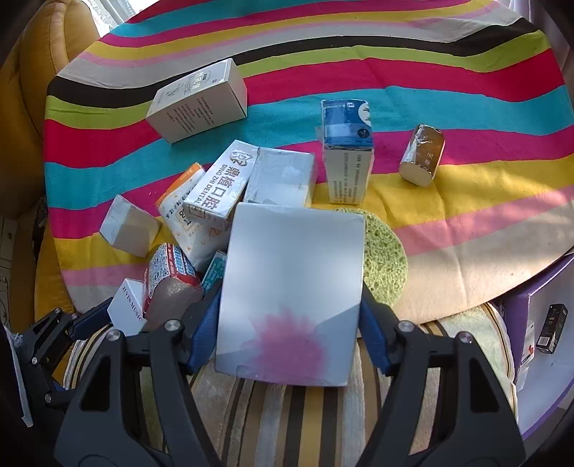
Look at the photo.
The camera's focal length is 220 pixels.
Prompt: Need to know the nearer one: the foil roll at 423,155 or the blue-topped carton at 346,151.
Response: the blue-topped carton

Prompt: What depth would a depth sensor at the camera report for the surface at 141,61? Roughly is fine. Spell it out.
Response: ten inches

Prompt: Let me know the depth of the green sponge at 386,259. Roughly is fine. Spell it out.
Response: five inches

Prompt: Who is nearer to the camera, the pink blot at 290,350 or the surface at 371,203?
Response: the pink blot at 290,350

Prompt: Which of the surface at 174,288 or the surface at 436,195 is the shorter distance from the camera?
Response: the surface at 174,288

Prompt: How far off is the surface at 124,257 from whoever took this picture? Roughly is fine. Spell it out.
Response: seven inches

